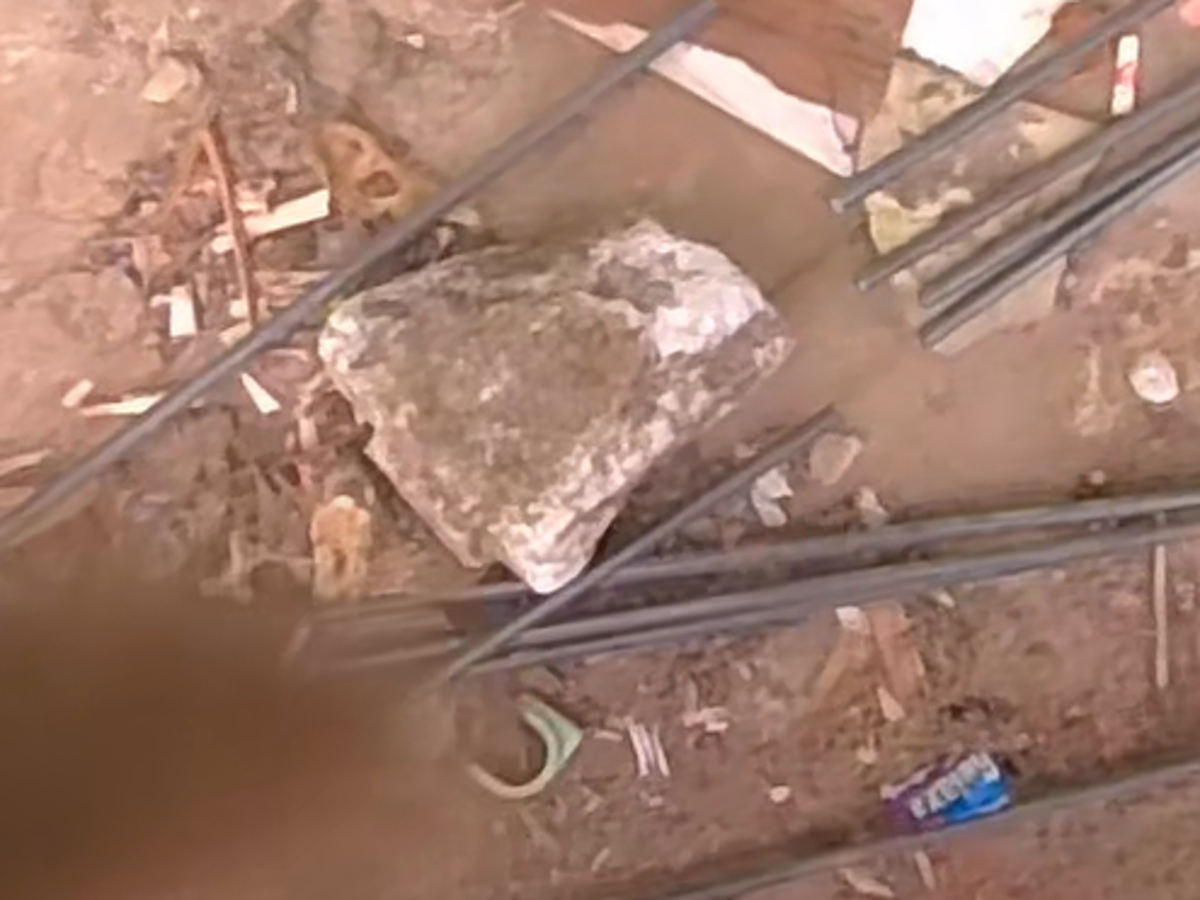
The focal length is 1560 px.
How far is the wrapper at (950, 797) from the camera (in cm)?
54.2
